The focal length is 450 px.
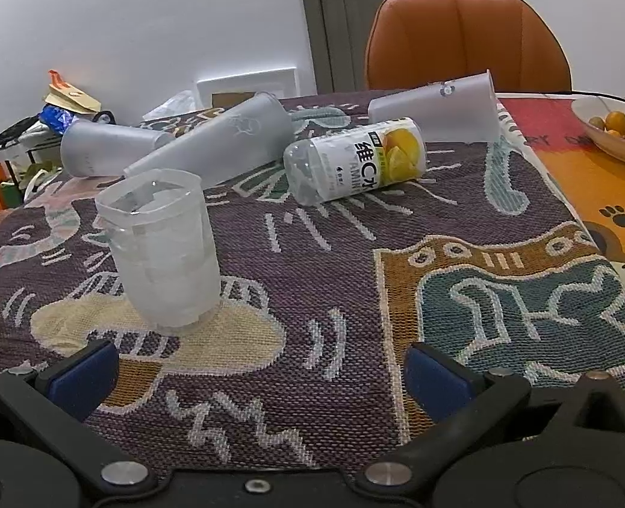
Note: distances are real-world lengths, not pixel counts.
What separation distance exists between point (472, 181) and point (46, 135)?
204.5cm

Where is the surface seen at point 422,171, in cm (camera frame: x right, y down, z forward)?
(10.7, -7.8, 41.8)

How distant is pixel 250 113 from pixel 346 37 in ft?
4.860

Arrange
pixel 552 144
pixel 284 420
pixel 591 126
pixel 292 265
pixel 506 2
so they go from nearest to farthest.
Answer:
pixel 284 420
pixel 292 265
pixel 591 126
pixel 552 144
pixel 506 2

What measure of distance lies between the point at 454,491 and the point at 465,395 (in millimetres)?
46

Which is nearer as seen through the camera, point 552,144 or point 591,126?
point 591,126

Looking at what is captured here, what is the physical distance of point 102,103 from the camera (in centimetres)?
192.6

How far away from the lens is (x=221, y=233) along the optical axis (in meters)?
0.407

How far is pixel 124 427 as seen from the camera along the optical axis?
241 millimetres

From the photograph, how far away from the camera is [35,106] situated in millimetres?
1915

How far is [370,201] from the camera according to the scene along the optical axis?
16.55 inches

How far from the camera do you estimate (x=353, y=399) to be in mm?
246

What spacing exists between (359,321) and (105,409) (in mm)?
175

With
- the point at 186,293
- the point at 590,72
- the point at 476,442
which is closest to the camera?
the point at 476,442

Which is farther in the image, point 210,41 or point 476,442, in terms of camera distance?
point 210,41

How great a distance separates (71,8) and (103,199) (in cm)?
200.4

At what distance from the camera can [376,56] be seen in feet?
2.805

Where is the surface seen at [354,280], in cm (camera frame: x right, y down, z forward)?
(3.1, 1.9, 32.6)

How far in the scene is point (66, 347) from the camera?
0.978ft

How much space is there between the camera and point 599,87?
1040 millimetres

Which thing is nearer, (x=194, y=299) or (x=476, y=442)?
(x=476, y=442)

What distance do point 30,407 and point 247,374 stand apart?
0.207 metres

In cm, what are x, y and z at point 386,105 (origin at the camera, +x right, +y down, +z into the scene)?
(9.0, -17.1, 50.0)
